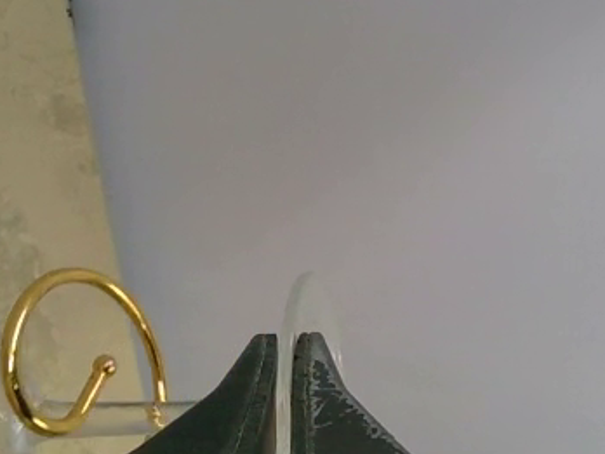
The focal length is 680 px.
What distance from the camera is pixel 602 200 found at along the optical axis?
1.934ft

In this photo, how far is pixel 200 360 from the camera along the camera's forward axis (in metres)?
0.742

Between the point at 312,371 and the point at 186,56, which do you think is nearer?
the point at 312,371

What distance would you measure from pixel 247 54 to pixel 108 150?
0.622ft

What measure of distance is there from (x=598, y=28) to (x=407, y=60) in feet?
0.559

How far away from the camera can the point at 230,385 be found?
0.108 metres

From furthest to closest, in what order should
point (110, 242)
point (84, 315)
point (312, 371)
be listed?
point (110, 242), point (84, 315), point (312, 371)

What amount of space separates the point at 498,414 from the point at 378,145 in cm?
28.2

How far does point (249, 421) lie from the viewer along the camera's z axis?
9.3 centimetres

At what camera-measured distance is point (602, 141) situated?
1.922 feet

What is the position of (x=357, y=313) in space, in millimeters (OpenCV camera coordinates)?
(55, 87, 675)

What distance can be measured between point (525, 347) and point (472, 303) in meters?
0.063

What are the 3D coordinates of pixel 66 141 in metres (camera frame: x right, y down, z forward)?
(-0.234, -0.085, 0.681)

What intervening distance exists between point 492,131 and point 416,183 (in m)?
0.086

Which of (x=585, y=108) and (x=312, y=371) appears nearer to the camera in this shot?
(x=312, y=371)

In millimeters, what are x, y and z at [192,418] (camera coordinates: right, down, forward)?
(-15, 27, 94)

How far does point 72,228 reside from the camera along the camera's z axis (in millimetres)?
660

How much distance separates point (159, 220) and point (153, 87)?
0.143m

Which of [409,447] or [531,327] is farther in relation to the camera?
[409,447]

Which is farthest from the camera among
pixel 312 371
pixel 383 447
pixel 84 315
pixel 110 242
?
pixel 110 242

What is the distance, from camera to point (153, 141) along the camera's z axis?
74.2 centimetres

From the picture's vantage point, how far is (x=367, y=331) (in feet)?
2.205

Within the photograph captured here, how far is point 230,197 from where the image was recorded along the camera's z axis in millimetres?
716
